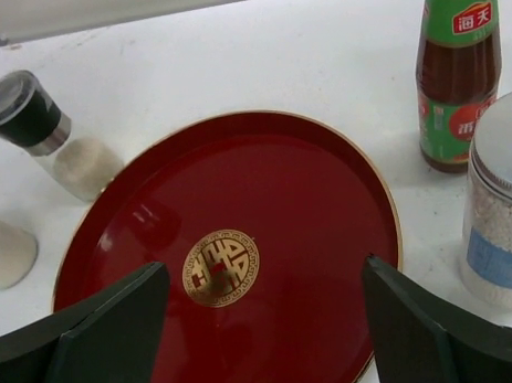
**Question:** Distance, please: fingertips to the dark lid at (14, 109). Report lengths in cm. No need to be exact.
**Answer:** 31 cm

